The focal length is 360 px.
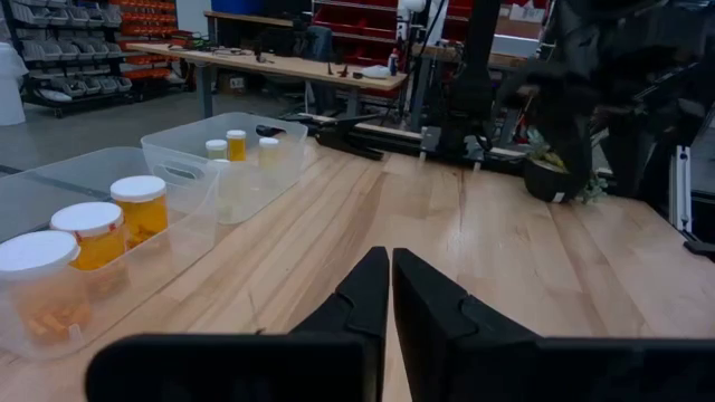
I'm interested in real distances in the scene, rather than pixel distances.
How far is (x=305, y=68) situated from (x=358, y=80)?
1.367 ft

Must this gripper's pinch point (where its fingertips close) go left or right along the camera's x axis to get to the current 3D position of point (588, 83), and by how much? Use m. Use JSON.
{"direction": "right", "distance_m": 0.194}

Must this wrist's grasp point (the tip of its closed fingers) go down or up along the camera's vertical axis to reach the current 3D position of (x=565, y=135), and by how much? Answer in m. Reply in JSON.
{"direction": "up", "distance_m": 0.081}

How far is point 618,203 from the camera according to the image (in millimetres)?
647

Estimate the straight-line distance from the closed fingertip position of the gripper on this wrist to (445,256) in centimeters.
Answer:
32.3

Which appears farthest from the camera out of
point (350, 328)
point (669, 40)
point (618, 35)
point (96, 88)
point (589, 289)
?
point (96, 88)

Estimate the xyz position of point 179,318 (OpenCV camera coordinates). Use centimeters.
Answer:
(-14.2, 9.0, 28.3)

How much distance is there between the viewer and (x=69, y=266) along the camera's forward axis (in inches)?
9.41

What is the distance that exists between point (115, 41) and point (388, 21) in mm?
2711

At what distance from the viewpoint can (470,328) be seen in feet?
0.198

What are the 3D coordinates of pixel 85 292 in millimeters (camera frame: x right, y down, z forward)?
(-196, 63, 255)

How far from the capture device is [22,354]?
238 millimetres

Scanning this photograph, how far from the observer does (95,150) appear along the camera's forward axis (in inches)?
101.36

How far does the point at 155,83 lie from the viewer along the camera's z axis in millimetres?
3904

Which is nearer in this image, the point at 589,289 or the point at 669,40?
the point at 669,40

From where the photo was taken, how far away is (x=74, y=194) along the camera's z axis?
372 mm

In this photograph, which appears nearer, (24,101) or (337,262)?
(337,262)

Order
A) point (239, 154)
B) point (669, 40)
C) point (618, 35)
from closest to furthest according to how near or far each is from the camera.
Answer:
point (669, 40), point (618, 35), point (239, 154)

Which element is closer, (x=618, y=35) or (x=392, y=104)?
(x=618, y=35)

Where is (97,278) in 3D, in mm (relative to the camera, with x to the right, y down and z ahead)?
(-191, 54, 261)

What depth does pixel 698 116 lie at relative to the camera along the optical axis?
0.583m

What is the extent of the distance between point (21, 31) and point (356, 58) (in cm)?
282.2

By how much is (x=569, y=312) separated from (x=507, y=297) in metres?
0.061

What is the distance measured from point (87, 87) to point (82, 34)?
50.3 centimetres

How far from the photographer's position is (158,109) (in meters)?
3.630

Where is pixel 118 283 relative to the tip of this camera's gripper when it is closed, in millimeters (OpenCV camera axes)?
(-202, 44, 175)

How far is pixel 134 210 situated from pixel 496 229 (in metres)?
0.429
